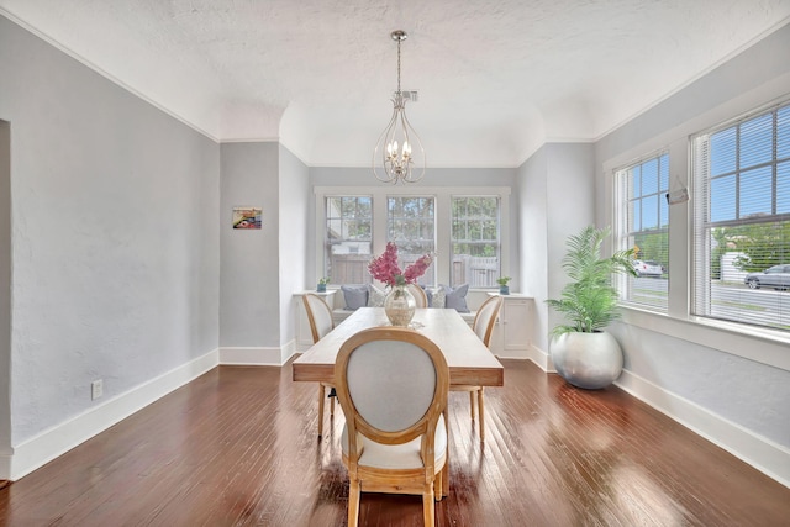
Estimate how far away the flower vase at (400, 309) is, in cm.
246.7
